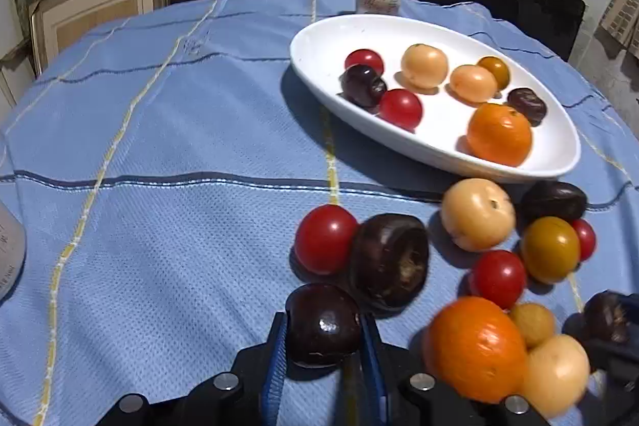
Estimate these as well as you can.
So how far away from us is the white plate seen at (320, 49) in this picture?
Approx. 238 mm.

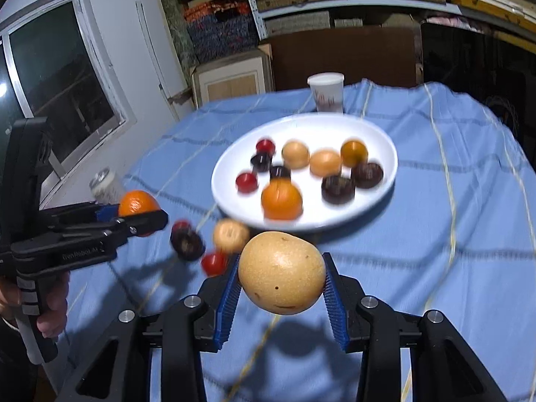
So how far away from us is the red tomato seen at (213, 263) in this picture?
Approx. 220 mm.

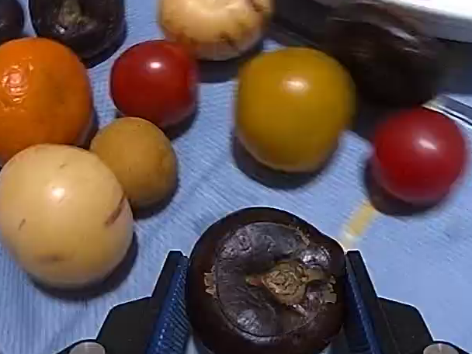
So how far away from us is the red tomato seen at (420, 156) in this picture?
Approx. 133 mm.

